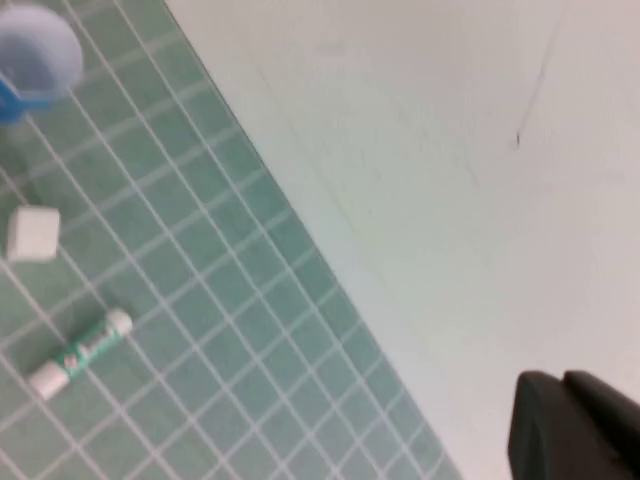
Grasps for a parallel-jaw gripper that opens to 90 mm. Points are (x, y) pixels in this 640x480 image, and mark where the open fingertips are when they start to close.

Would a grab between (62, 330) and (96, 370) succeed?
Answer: Yes

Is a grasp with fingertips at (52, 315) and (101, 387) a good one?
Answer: Yes

